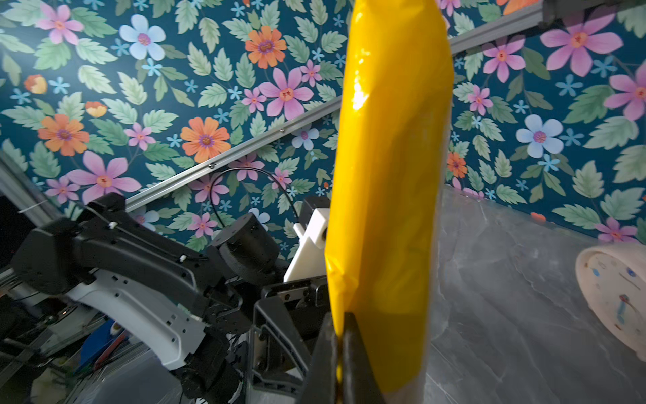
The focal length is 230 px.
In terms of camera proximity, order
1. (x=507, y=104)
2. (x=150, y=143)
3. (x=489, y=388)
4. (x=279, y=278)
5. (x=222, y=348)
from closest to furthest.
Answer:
(x=279, y=278), (x=489, y=388), (x=222, y=348), (x=507, y=104), (x=150, y=143)

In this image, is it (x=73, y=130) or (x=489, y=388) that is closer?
(x=489, y=388)

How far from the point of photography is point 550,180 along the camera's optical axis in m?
0.485

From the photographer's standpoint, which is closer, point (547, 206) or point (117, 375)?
point (547, 206)

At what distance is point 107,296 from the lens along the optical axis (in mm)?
321

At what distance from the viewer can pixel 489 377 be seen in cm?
33.0

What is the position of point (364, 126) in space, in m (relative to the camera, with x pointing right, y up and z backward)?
(0.008, 0.021, -0.073)

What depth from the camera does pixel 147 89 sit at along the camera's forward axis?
551mm

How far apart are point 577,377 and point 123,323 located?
0.638m

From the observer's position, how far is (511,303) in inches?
15.77

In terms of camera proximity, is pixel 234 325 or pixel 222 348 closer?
pixel 234 325

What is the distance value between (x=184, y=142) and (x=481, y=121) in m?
0.781

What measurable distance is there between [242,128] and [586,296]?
785mm

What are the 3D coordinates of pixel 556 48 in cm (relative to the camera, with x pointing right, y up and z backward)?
(36.8, 23.2, -38.0)

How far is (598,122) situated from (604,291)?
255mm

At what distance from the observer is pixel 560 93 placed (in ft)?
1.326

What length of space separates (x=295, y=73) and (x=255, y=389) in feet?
2.164

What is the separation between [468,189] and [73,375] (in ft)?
4.365

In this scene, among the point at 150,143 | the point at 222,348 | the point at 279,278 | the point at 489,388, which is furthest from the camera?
the point at 150,143

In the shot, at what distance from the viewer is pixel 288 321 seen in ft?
0.579

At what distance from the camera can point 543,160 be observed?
48.1 cm

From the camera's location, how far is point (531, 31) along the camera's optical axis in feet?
1.311

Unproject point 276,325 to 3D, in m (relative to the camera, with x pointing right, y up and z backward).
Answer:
(-0.047, -0.092, -0.170)
